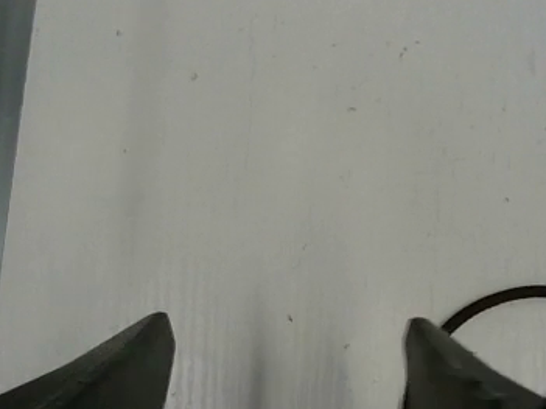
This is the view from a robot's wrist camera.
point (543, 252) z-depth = 23.0 cm
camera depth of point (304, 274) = 23.3 cm
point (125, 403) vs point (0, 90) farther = point (0, 90)
